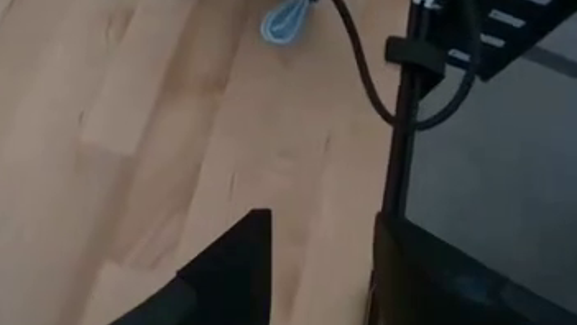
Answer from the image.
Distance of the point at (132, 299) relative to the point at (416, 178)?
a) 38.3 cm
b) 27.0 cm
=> b
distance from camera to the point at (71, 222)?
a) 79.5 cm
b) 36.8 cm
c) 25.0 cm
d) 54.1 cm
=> b
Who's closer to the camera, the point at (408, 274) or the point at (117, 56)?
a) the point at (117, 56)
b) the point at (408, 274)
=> b
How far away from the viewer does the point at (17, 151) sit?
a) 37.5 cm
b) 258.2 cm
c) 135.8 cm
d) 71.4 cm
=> a
